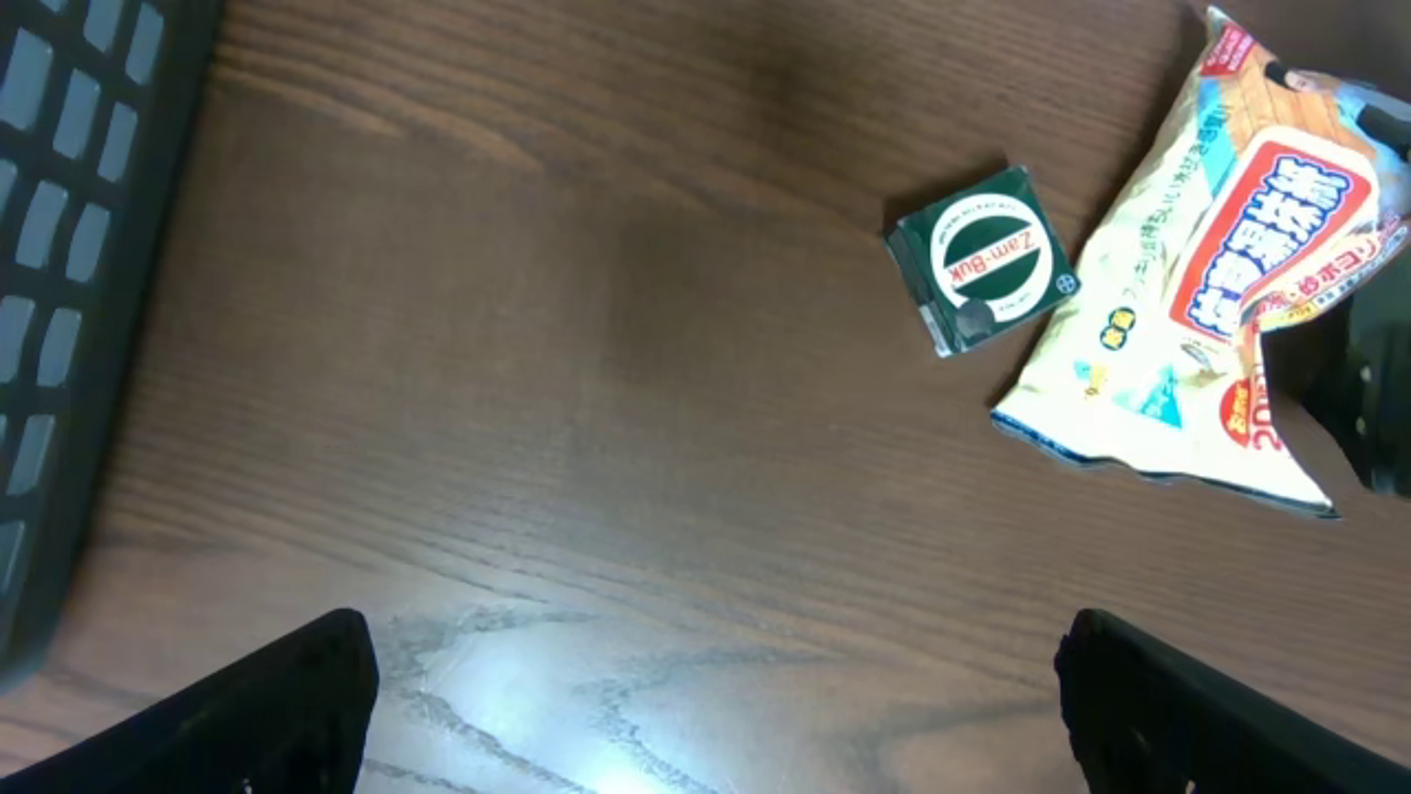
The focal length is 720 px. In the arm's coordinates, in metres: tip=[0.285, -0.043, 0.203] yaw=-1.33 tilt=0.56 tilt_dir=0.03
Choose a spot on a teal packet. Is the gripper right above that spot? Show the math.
Teal packet: pixel (977, 250)
Going straight down, the gripper lands at: (641, 522)
Offset right in the picture ≈ 0.139 m
Offset up in the picture ≈ 0.116 m
Picture right, in the arm's axes = (cos(yaw), sin(yaw)) = (cos(-1.33), sin(-1.33)) = (0.238, -0.971)
Picture up, in the arm's axes = (-sin(yaw), cos(yaw)) = (0.971, 0.238)
Move = offset right × picture right + offset up × picture up = 0.139 × (0.238, -0.971) + 0.116 × (0.971, 0.238) = (0.146, -0.107) m
Target = tip + move = (0.285, -0.043) + (0.146, -0.107) = (0.431, -0.150) m
Distance to move = √(0.146² + (-0.107)²) = 0.181 m
Lined up (within 0.02 m)? 0.181 ≥ 0.02, so no
